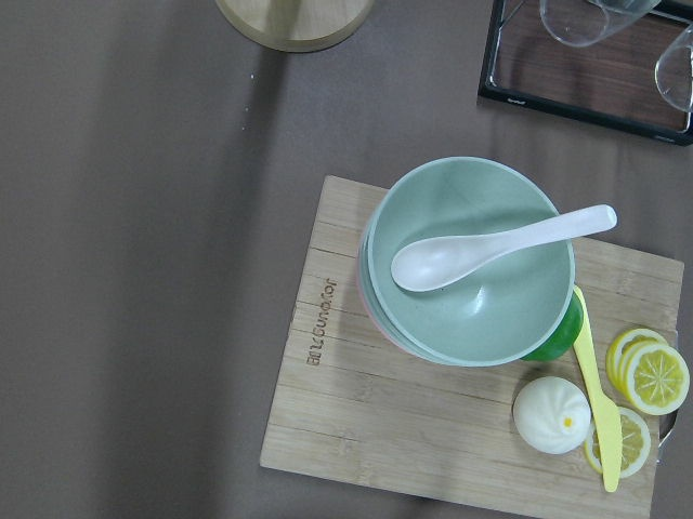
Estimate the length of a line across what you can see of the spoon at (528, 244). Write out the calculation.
Actual size ≈ 14.7 cm
Edge pixels: (391, 272), (613, 227)
Size in pixels = √((613 - 391)² + (272 - 227)²) = 227 px
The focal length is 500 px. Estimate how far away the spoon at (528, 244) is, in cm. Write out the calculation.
Distance from the camera = focal length · actual size / size in pixels = 500 · 14.7 / 227 = 32.4 cm
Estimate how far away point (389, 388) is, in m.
0.407
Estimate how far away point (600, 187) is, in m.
0.455
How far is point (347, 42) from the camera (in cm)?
44.4
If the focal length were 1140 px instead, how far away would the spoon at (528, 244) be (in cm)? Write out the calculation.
Distance from the camera = focal length · actual size / size in pixels = 1140 · 14.7 / 227 = 73.8 cm
